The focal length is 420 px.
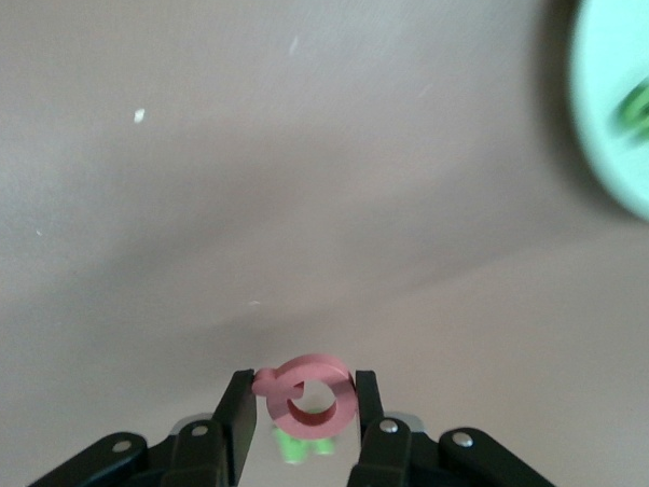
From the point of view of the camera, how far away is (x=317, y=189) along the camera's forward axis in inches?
8.77

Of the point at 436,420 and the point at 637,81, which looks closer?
the point at 637,81

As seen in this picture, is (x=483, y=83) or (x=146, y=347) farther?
(x=146, y=347)

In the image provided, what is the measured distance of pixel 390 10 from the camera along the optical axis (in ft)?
0.65

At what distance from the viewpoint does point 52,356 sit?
0.786 ft

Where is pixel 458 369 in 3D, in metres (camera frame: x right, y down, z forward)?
(0.087, 0.081, 0.269)

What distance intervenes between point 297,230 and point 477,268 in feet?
0.36

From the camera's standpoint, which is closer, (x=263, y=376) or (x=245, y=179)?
(x=263, y=376)

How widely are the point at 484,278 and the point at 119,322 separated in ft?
0.70

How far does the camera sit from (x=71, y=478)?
9.6 centimetres

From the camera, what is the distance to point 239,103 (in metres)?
0.21

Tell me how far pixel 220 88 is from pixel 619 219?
0.24 metres

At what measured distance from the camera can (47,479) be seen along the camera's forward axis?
0.317ft

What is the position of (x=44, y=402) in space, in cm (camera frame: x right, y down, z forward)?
(-16.6, 9.4, 24.9)

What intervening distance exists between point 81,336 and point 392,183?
7.68 inches

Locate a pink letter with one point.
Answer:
(309, 391)

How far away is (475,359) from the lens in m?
0.27

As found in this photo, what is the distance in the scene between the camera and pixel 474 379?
0.896ft
